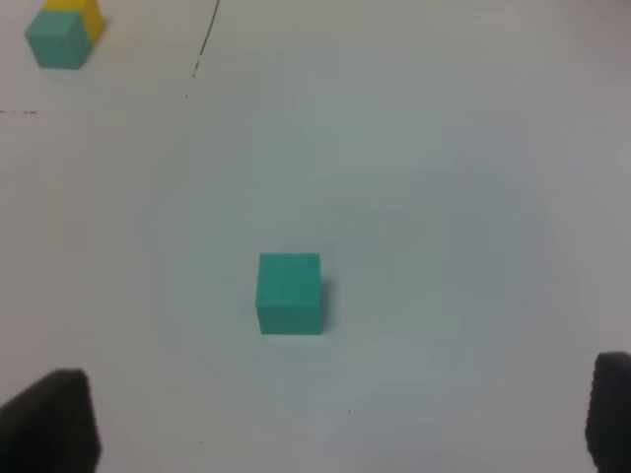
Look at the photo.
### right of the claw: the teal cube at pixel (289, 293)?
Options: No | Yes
No

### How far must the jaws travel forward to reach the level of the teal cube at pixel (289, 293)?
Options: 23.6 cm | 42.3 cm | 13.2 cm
23.6 cm

